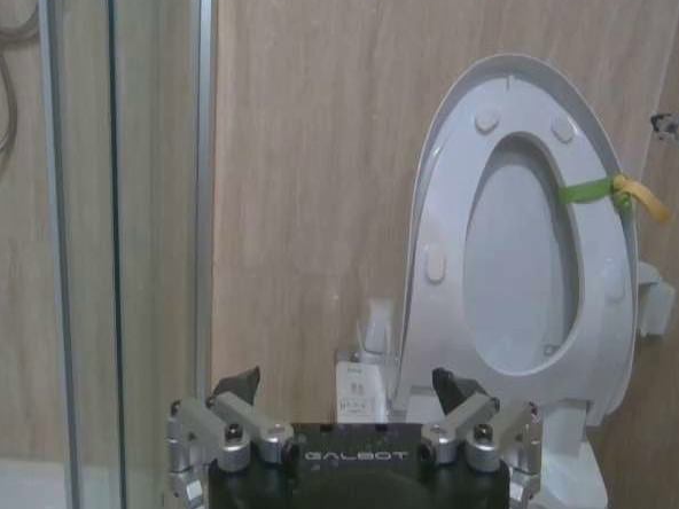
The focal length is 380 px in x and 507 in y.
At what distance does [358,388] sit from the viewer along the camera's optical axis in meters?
0.681

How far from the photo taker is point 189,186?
2.733 feet

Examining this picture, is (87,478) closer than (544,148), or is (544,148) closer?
(87,478)

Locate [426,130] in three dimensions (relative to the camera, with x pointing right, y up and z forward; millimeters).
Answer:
(205, 221, 891)

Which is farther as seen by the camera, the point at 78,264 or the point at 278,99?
the point at 278,99

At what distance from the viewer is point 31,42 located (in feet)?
2.623

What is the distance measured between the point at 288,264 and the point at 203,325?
236 mm

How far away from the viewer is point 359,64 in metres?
0.860

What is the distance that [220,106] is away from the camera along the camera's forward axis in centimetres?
86.1

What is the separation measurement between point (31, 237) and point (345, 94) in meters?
0.781

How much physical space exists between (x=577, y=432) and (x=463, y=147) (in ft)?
1.371

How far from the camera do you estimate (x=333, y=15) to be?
840 mm

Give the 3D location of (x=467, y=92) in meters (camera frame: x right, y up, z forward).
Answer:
(0.216, 0.206, 0.636)

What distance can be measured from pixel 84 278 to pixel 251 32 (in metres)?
0.543

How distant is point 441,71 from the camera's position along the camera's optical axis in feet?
2.865

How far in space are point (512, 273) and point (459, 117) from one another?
22.5cm

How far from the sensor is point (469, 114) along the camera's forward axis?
0.623 m

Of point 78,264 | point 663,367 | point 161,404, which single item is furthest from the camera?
point 663,367

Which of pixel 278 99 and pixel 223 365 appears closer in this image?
pixel 278 99

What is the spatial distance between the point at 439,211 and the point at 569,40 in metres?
0.576

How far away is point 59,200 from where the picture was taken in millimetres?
484

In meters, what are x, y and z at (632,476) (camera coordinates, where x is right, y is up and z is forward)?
(0.724, -0.412, 0.918)

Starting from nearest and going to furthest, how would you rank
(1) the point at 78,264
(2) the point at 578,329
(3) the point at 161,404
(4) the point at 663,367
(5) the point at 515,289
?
(1) the point at 78,264
(2) the point at 578,329
(5) the point at 515,289
(3) the point at 161,404
(4) the point at 663,367
